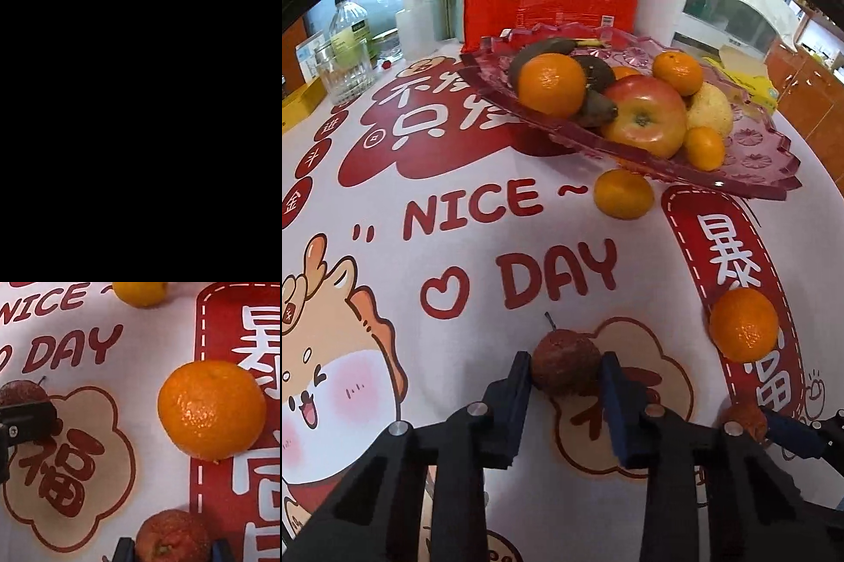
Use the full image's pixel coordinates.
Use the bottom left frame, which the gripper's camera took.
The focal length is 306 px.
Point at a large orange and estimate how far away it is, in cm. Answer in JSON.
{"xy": [212, 408], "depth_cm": 11.2}
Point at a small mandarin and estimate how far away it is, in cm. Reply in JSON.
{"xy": [140, 284], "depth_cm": 15.9}
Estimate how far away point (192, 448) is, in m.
0.12
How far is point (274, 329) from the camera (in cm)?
15.8
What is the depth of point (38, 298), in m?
0.21
